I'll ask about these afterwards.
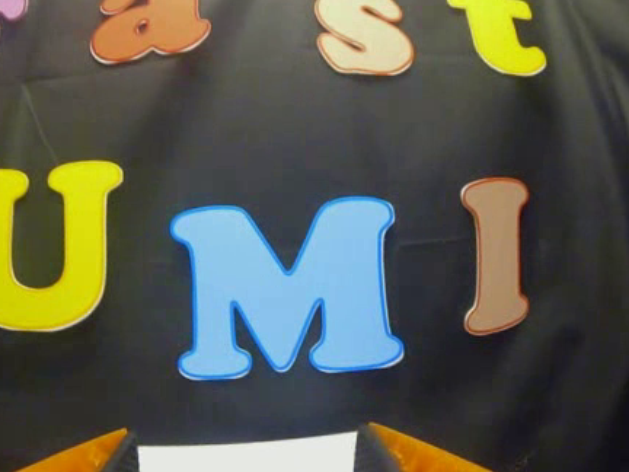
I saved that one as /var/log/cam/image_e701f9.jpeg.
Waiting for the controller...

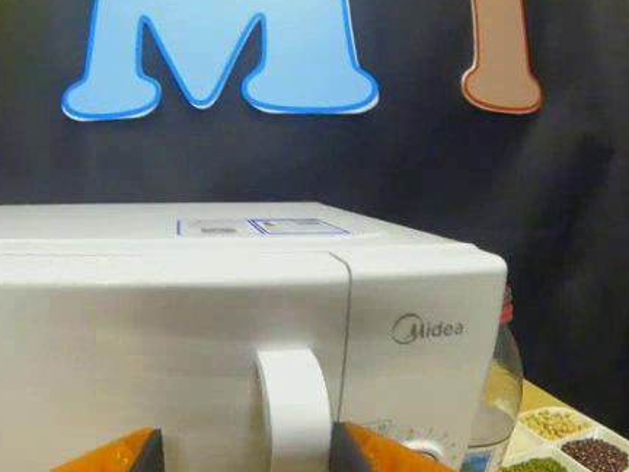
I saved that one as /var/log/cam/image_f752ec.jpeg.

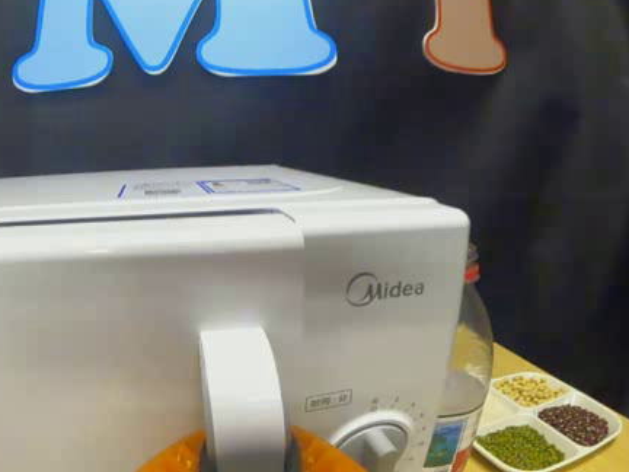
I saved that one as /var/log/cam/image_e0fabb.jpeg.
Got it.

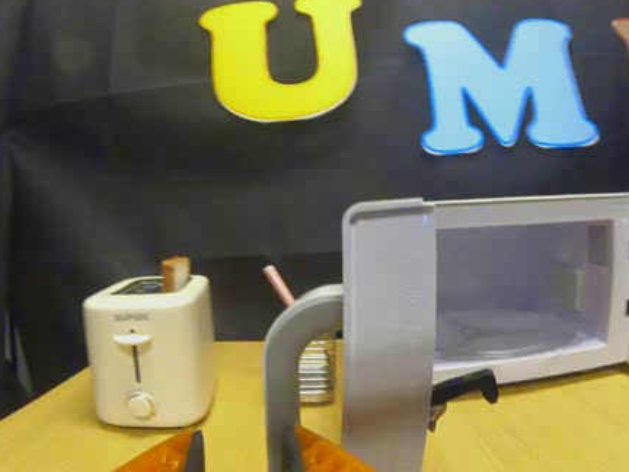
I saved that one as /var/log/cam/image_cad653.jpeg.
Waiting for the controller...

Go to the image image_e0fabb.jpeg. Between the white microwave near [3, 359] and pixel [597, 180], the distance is 28.1 inches.
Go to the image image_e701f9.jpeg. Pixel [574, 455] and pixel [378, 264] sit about 24.1 inches from each other.
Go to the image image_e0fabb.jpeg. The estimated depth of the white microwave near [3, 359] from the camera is 4.6 inches.
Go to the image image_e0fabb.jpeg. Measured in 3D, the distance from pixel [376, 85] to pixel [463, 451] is 16.9 inches.
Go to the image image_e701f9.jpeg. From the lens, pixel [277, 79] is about 29.7 inches away.
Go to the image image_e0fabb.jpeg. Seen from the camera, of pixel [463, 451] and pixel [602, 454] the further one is pixel [602, 454].
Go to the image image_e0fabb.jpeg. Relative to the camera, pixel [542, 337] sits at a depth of 25.8 inches.
